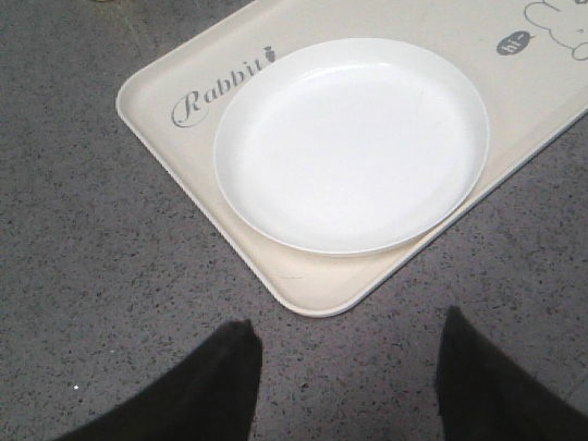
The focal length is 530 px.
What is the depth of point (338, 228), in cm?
33.9
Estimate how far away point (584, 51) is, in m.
0.40
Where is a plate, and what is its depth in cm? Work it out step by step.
Location: (350, 147)
Edge pixels: (215, 147), (488, 147)
Size in pixels = 488 - 215 = 273 px
True size ≈ 18.2 cm
Distance = focal length * true size / size in pixels = 530 * 18.2 / 273 = 35.3 cm
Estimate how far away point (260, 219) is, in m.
0.34
